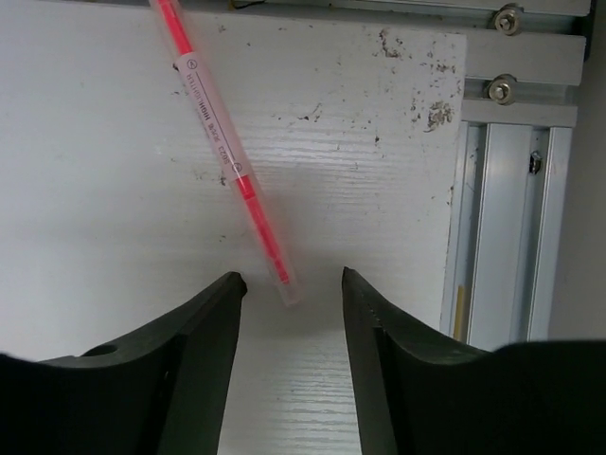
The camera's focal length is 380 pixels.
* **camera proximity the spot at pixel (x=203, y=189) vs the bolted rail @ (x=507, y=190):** spot at pixel (x=203, y=189)
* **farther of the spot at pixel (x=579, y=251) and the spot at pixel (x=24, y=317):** spot at pixel (x=579, y=251)
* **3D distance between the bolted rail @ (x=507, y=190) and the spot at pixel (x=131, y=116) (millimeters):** 167
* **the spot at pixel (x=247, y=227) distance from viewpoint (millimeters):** 152
